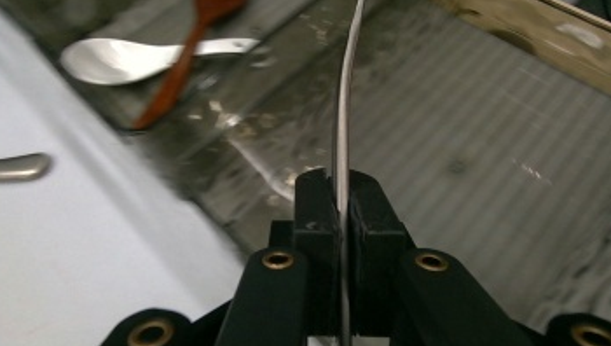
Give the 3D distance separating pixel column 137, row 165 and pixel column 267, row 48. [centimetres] about 12.5 centimetres
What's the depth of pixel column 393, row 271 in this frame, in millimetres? about 74 millimetres
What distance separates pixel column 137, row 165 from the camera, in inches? about 9.3 inches
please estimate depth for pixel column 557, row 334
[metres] about 0.058 metres
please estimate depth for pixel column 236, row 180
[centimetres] about 22.8 centimetres
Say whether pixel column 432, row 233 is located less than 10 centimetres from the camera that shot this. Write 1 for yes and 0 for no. 0
